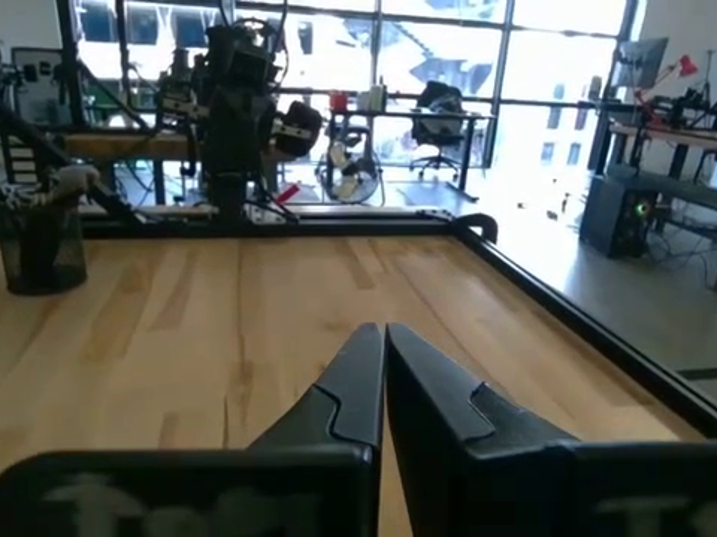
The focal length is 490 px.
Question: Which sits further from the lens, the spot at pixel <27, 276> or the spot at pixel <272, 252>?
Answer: the spot at pixel <272, 252>

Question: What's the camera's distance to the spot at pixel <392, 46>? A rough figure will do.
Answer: 469 centimeters

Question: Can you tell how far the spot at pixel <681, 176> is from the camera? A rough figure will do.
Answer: 364 centimeters

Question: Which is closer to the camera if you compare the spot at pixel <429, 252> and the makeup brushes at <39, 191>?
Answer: the makeup brushes at <39, 191>

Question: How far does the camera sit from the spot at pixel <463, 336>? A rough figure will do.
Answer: 50 centimeters

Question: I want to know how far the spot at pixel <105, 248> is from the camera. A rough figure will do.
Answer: 66 centimeters

